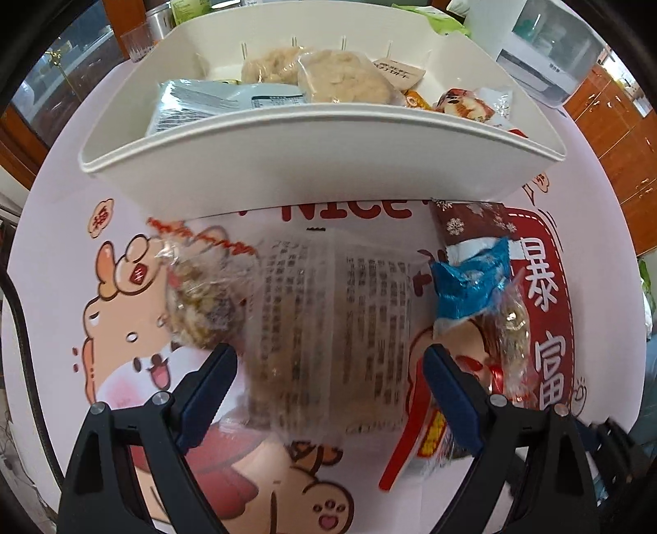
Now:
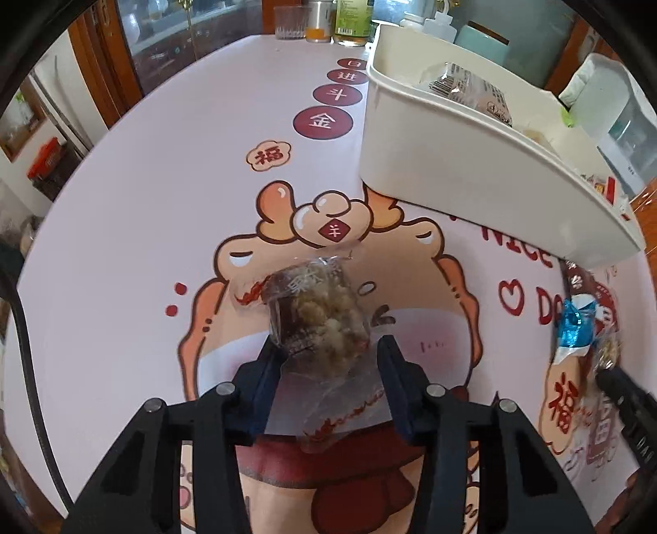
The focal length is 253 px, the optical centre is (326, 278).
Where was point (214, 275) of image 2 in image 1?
[86, 336]
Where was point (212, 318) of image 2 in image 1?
[92, 367]
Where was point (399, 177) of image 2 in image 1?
[162, 208]
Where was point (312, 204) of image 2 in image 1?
[125, 255]
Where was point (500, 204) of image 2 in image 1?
[269, 184]
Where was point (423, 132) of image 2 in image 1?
[132, 179]
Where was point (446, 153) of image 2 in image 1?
[163, 179]
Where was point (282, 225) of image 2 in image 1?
[110, 283]
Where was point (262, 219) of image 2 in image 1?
[99, 281]
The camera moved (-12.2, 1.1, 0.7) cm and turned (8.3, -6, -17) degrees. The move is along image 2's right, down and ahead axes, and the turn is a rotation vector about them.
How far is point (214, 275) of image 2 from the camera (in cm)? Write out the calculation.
In image 1: (86, 336)
Lens distortion: too large to triangulate
Depth ≈ 13.9 cm
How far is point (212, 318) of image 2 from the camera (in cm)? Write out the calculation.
In image 1: (92, 367)
Lens distortion: too large to triangulate
Depth ≈ 13.0 cm
